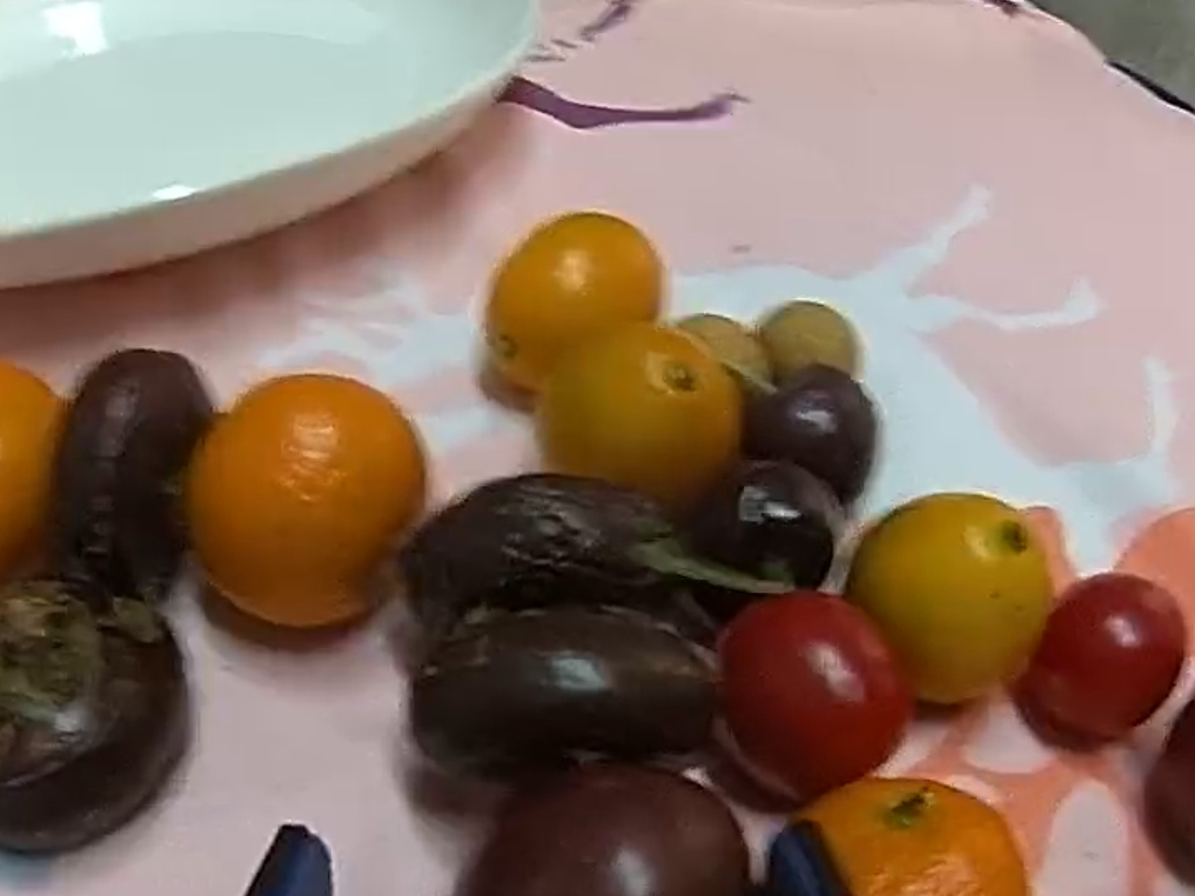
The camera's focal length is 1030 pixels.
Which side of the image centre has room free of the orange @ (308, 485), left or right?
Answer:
Right.
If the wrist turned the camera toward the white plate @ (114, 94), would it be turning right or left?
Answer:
Left.
